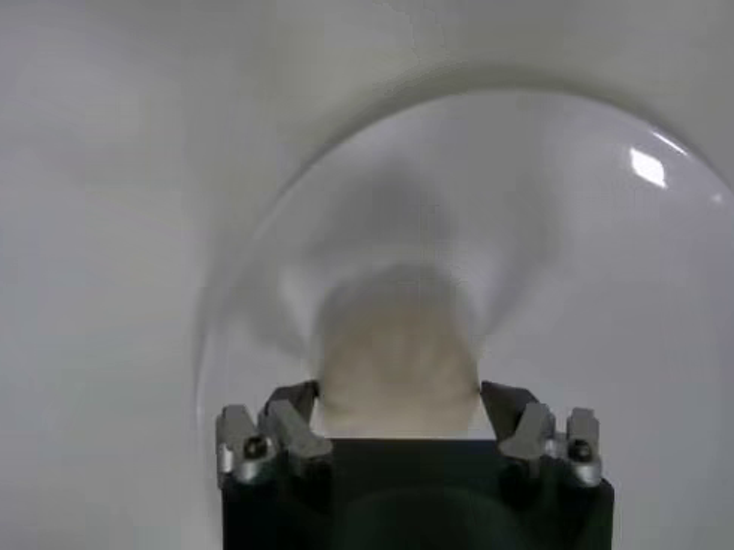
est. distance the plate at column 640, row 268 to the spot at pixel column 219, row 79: 23.8 centimeters
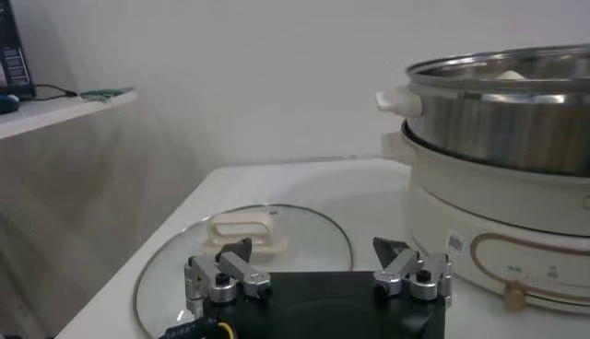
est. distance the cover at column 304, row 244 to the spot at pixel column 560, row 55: 42.2 centimeters
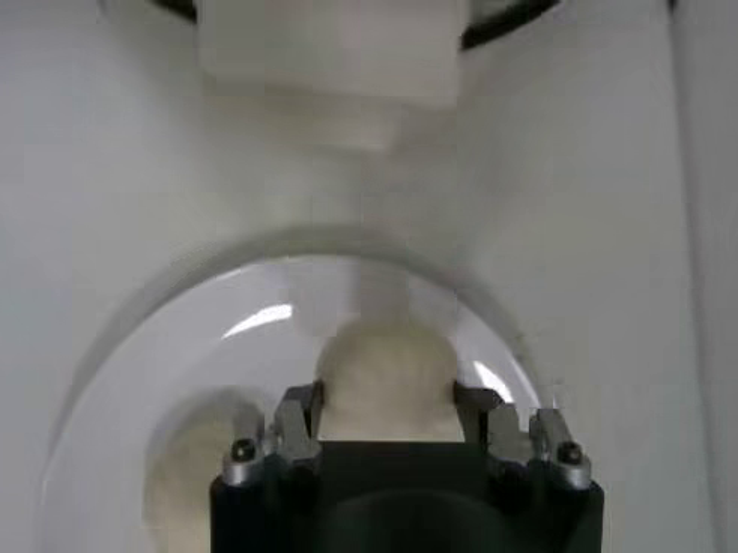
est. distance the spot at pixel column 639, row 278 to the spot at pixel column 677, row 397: 10.1 centimeters
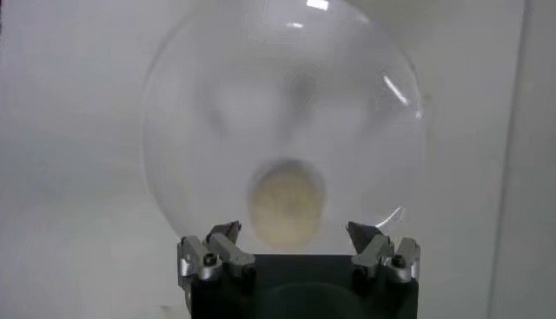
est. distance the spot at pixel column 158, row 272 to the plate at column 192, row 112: 17.8 centimeters
